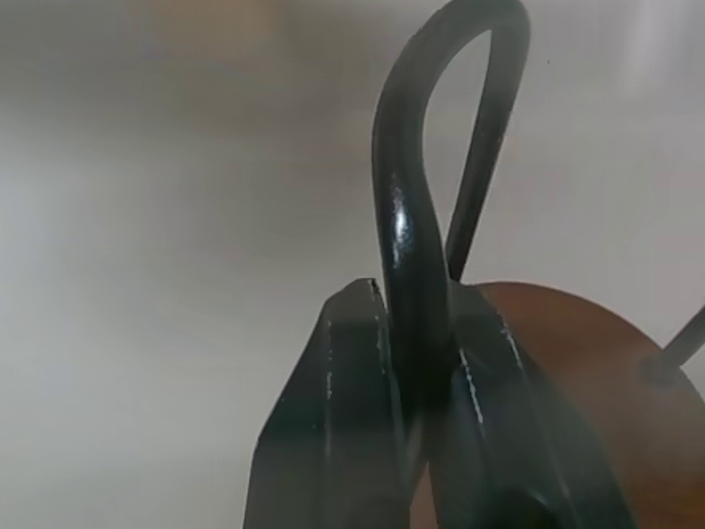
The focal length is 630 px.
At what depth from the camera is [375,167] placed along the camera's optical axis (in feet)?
0.252

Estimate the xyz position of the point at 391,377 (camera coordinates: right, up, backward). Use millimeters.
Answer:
(4, -12, -68)

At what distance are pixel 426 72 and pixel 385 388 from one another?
40 mm

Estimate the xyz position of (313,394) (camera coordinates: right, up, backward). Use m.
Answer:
(-0.004, -0.014, -0.067)

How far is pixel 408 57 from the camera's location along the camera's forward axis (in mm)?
80

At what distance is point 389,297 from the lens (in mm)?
74

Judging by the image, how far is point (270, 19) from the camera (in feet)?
0.861

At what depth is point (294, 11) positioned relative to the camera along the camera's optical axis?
0.266m

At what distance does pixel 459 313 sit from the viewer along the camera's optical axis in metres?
0.075

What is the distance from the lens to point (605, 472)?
0.209 feet

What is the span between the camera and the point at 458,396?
0.069 m

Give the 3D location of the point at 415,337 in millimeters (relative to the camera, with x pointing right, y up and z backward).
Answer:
(7, -8, -73)

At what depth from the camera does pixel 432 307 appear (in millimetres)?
73
